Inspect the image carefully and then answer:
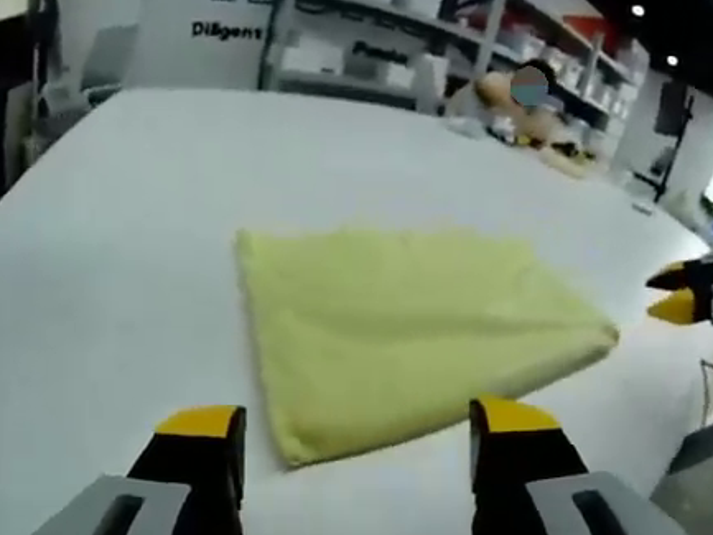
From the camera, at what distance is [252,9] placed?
1.93 m

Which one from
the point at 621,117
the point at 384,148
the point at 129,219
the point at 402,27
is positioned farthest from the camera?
the point at 621,117

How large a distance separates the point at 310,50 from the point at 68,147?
186.1 cm

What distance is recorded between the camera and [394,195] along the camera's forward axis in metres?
0.49

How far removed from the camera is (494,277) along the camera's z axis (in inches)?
13.90

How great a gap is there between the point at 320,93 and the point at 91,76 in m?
1.69

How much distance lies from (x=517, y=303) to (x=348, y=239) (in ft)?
0.61

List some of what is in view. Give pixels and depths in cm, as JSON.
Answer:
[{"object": "garment", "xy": [410, 333], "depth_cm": 26.8}, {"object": "white counter", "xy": [73, 264], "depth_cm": 23.7}]

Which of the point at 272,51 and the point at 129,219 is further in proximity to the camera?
the point at 272,51

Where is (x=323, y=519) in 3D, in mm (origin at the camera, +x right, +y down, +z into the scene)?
(-17, 133, 149)

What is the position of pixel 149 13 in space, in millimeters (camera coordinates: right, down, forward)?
(-1461, -1727, 1625)

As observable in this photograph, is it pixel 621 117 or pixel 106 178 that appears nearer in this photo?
pixel 106 178

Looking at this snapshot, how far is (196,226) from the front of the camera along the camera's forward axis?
0.33m

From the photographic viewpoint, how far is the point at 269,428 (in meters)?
0.19

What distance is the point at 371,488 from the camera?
0.556ft

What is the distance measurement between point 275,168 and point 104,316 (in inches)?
13.06

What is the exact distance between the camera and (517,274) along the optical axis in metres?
0.37

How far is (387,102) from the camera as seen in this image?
8.894 feet
